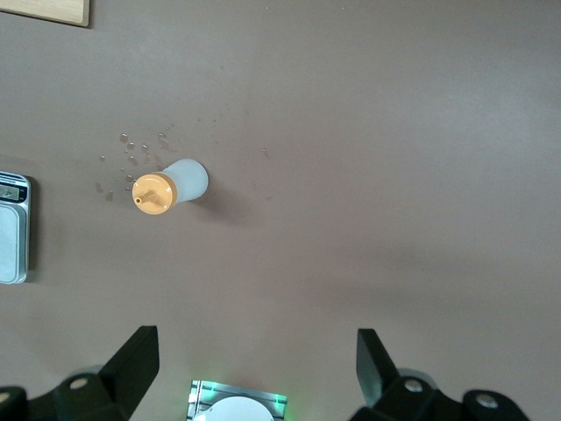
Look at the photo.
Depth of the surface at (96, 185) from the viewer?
23.6 in
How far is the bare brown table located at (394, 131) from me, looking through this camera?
22.2 in
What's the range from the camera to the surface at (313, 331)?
25.6 in
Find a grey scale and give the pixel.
(13, 228)
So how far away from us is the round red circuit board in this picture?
This image doesn't seem to have a round red circuit board in it.
